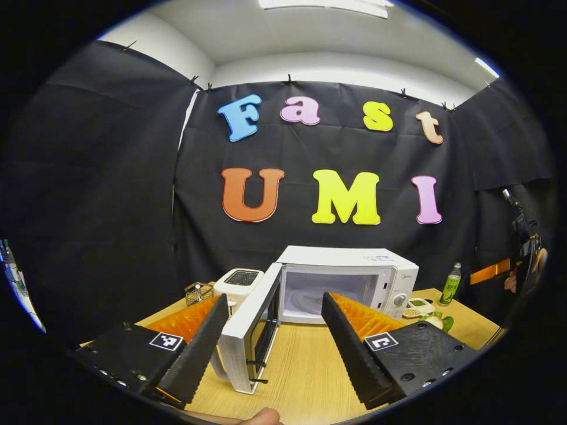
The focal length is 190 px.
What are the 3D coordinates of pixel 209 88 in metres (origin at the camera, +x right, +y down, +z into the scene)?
(-0.484, -0.942, 0.934)

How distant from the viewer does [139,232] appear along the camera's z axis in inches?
26.28

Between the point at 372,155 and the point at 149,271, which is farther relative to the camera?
the point at 372,155

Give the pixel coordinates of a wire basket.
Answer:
(198, 290)

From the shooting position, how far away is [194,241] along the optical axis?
2.882 ft

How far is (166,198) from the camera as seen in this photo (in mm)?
806

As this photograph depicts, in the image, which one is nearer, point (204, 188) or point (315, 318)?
point (315, 318)

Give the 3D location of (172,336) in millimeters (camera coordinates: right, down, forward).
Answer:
(-53, 68, 60)

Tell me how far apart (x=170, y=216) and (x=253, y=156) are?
553mm

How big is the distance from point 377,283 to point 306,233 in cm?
48.8

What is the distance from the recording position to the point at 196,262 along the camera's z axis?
87.5cm

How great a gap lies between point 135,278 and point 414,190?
56.24 inches

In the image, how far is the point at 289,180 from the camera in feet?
2.95

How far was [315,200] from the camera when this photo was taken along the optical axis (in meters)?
0.88

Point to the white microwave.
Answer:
(347, 274)

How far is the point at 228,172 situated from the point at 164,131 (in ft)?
1.43

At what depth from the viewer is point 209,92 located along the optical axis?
0.94 meters

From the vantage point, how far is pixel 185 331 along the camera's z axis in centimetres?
7.5

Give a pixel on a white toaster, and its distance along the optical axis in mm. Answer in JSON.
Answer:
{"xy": [238, 283], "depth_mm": 489}
